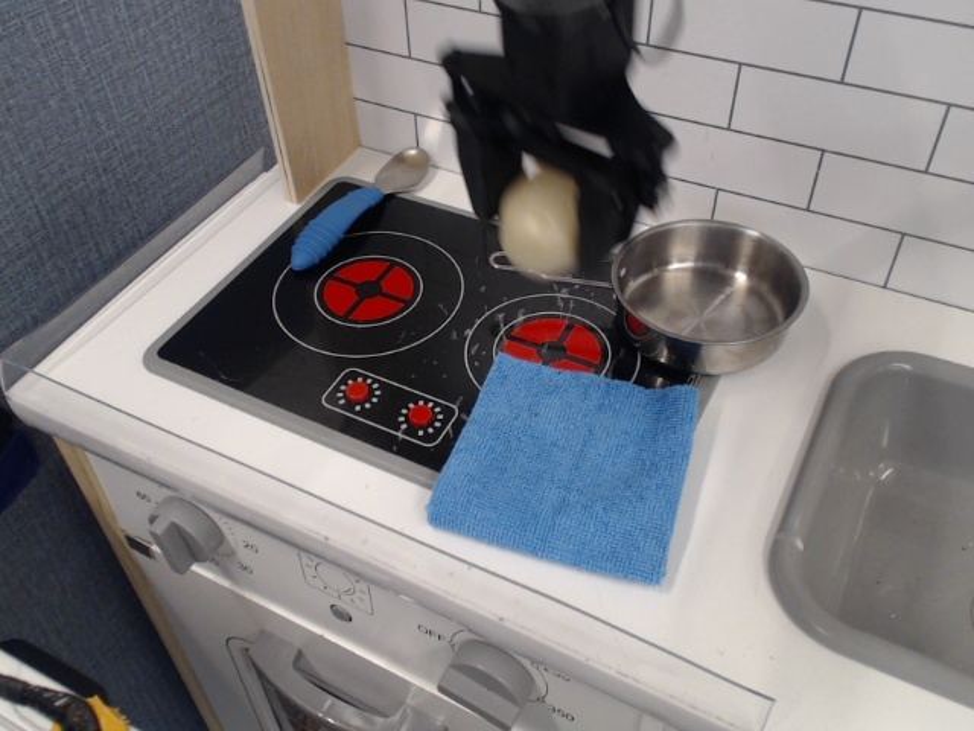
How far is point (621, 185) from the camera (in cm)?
33.8
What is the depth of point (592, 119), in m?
0.332
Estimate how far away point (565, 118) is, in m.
0.333
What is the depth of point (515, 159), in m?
0.393
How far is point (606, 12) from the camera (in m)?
0.322
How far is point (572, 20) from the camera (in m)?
0.307
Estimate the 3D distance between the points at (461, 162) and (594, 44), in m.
0.078
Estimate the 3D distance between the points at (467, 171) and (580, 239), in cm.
5.7
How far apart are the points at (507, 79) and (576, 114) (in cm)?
2.8
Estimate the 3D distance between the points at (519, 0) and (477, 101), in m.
0.067
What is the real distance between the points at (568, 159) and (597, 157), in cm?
1.1
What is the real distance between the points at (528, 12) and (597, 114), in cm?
4.9
